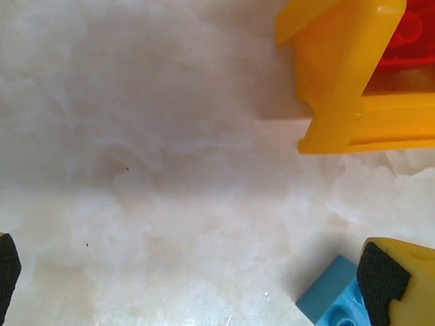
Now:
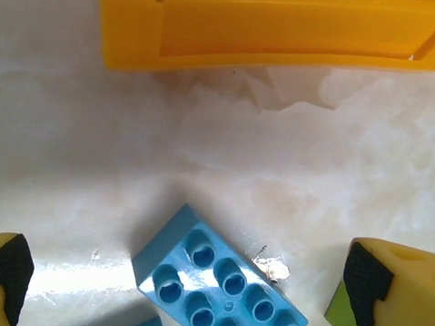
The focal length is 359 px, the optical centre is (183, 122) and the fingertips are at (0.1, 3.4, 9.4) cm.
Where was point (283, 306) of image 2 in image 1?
out of view
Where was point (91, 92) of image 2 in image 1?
[264, 161]
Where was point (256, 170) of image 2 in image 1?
[395, 226]
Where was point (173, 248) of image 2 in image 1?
[342, 291]
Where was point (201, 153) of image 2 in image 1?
[349, 210]
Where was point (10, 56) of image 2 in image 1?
[207, 136]
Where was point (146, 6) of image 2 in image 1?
[353, 116]
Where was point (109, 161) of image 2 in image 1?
[278, 217]
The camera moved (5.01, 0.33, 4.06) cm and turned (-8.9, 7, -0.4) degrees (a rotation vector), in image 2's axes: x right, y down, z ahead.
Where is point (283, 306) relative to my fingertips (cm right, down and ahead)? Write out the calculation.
Match in image 1: out of view, so can't triangulate
Depth by eye ≈ 13.5 cm
Right of the camera = (x - centre x) × depth / focal length = (283 - 183) × 13.5 / 359 = 3.8 cm
Down from the camera = (y - centre y) × depth / focal length = (306 - 122) × 13.5 / 359 = 6.9 cm
From the fingertips = (right, down, depth) - fingertips = (3.8, 6.9, 13.5) - (0.1, 3.4, 9.4) = (3.7, 3.5, 4.1) cm
If I closed now, would that point be between the fingertips? no
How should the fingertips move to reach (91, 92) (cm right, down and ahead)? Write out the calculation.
Match in image 1: (264, 161)
Lens distortion: small
With the camera's turn undone = (264, 161) rotated by (8.9, -7, 0.4) degrees = (218, 105)
Shift in x = 218 - 91 = 127 px
Pixels from centre = 218 - 183 = 35 px
Depth = (focal length × move right - pixels from centre × move ahead) / shift = (359 × 5.01 - 35 × 4.06) / 127 = (1798.59 - 142.1) / 127 = 1656.49 / 127 = 13.0 cm
Right of the camera = (x - centre x) × depth / focal length = (91 - 183) × 13.0 / 359 = -3.3 cm
Down from the camera = (y - centre y) × depth / focal length = (92 - 122) × 13.0 / 359 = -1.1 cm
From the fingertips = (right, down, depth) - fingertips = (-3.3, -1.1, 13.0) - (0.1, 3.4, 9.4) = (-3.4, -4.5, 3.6) cm
If I closed now, would that point be between the fingertips? no
